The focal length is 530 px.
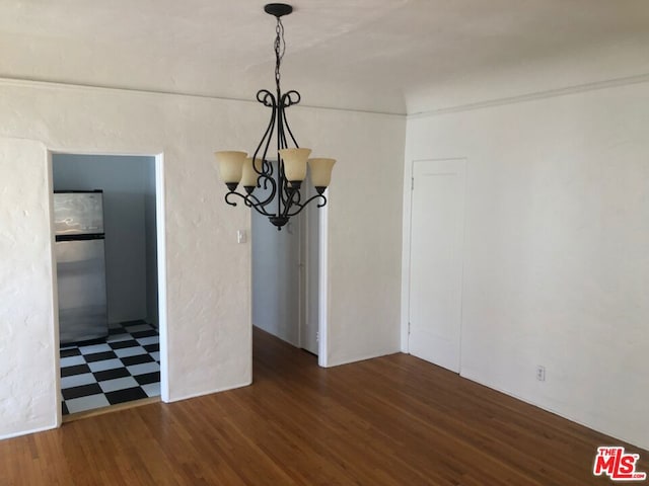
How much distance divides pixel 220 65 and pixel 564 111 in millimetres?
2640

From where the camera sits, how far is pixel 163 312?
418 cm

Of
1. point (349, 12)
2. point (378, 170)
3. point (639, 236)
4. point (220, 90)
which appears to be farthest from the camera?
point (378, 170)

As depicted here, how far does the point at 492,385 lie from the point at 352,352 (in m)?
1.35

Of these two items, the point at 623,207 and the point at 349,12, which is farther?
the point at 623,207

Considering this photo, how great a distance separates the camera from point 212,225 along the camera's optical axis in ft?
14.1

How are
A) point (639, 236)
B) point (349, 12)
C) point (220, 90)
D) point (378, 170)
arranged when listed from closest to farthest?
point (349, 12) < point (639, 236) < point (220, 90) < point (378, 170)

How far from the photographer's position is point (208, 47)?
11.9 feet

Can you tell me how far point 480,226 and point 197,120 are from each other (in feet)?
8.34

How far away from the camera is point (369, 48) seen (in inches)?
143

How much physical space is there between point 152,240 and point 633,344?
4.97m

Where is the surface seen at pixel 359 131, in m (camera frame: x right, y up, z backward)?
(0.33, 1.07, -5.03)

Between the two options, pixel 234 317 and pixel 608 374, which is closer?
pixel 608 374

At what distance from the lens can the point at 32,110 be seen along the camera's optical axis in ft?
11.6

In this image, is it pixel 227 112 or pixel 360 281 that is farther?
pixel 360 281

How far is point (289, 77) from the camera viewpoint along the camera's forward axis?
14.8 ft

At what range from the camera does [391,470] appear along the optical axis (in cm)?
330

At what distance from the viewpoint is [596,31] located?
3193mm

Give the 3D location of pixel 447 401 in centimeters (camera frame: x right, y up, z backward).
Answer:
(101, -130, -433)

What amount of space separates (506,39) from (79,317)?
486 cm

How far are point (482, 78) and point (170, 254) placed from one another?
2914 millimetres

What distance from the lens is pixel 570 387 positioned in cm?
397

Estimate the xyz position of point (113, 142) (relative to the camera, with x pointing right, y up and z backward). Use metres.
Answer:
(-1.53, 0.73, -3.82)
